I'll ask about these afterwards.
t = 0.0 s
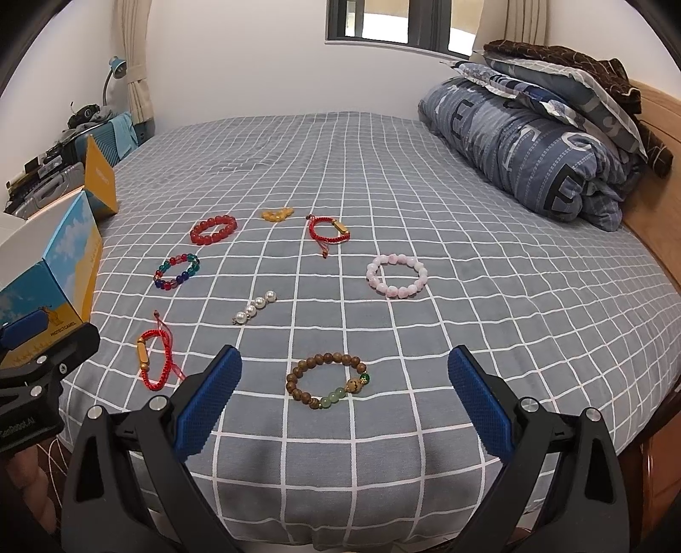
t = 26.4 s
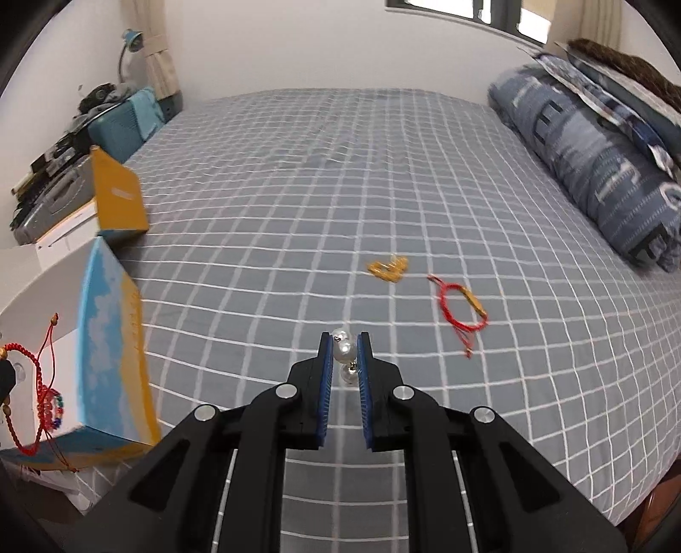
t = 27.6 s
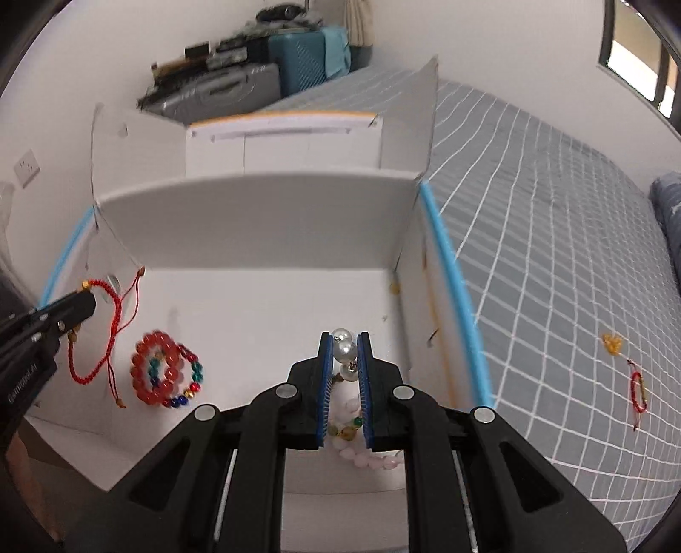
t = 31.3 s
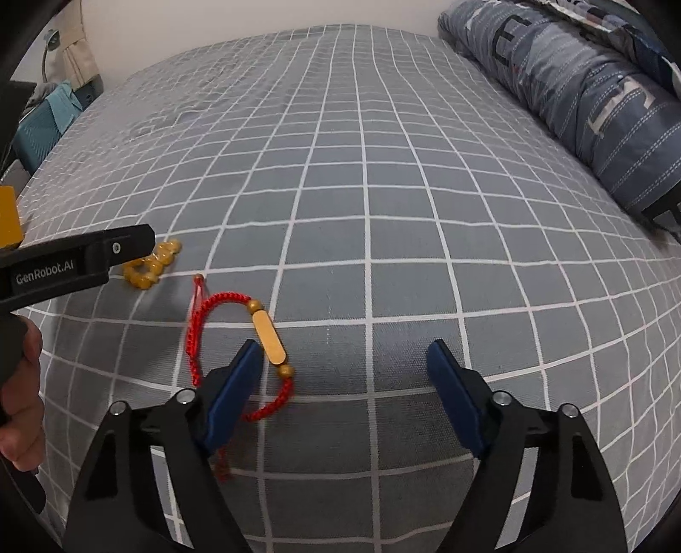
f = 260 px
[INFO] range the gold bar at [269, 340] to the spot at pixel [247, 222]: 90 millimetres
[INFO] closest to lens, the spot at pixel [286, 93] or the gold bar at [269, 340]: the gold bar at [269, 340]
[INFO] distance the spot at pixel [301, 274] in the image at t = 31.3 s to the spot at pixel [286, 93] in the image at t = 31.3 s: 358 millimetres
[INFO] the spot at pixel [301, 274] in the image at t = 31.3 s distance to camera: 143 millimetres
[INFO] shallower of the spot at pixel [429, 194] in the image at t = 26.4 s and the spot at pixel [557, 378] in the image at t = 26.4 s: the spot at pixel [557, 378] in the image at t = 26.4 s
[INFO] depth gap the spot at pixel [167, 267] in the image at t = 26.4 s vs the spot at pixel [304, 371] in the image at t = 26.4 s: 236 millimetres
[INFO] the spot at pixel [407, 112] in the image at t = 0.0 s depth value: 1054 millimetres
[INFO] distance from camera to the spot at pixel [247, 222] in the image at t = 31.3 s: 167 millimetres
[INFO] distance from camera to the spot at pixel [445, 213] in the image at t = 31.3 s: 175 millimetres
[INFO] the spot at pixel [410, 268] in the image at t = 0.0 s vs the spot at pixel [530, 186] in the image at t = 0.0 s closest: the spot at pixel [410, 268] in the image at t = 0.0 s
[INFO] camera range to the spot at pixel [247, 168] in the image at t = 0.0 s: 626 millimetres
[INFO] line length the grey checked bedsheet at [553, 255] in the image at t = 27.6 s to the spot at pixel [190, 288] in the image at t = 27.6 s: 515 millimetres
